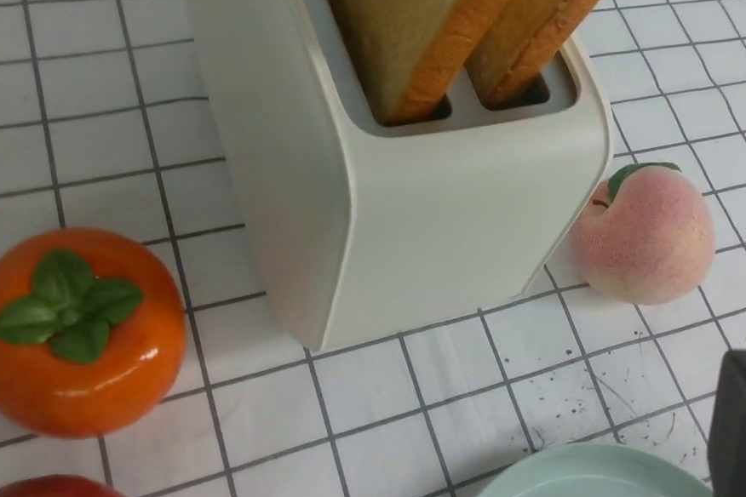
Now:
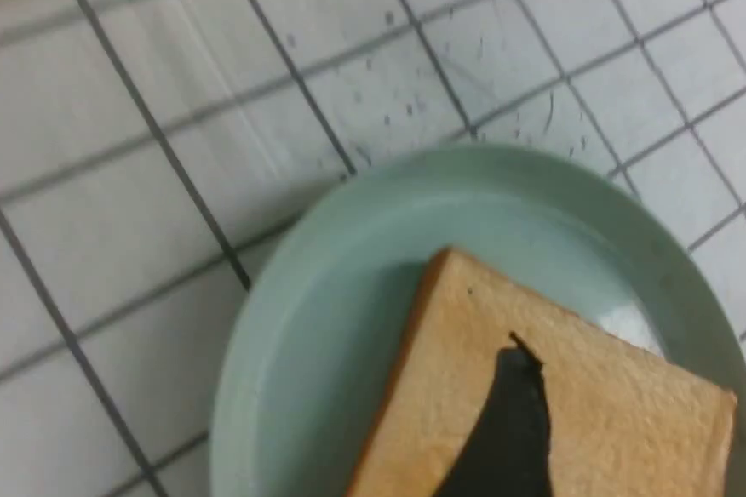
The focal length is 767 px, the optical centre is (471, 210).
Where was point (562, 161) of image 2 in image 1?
[672, 465]
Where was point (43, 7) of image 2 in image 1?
[379, 328]
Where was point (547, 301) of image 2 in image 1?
out of view
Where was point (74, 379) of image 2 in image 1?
out of view
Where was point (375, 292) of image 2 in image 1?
out of view
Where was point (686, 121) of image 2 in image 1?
out of view
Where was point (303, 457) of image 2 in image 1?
out of view
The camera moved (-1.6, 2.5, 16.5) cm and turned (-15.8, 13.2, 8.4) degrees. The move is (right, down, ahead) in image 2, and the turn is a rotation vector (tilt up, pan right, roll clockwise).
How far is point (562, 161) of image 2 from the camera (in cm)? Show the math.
In image 1: (672, 465)
Lens distortion: small
Corrected for the turn = (672, 465) rotated by (15.8, -13.2, -8.4) degrees = (503, 223)
Parallax in y = 223 - 161 = 62 px
Pixels from centre = 223 - 210 = 13 px
Depth = (focal length × move down - pixels from centre × move ahead) / parallax = (767 × 2.5 - 13 × 16.5) / 62 = (1917.5 - 214.5) / 62 = 1703 / 62 = 27.5 cm
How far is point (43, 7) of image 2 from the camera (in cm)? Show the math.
In image 1: (379, 328)
Lens distortion: small
Corrected for the turn = (379, 328) rotated by (15.8, -13.2, -8.4) degrees = (196, 142)
Parallax in x = 196 - 43 = 153 px
Pixels from centre = 196 - 471 = -275 px
Depth = (focal length × move right - pixels from centre × move ahead) / parallax = (767 × (-1.6) - (-275) × 16.5) / 153 = (-1227.2 - (-4537.5)) / 153 = 3310.3 / 153 = 21.6 cm
